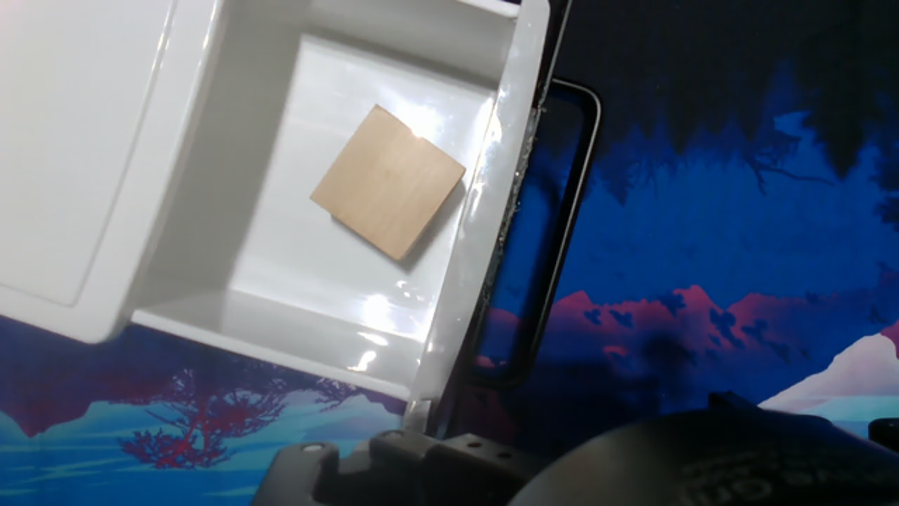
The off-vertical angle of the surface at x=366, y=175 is 89°.
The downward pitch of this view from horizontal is 89°.
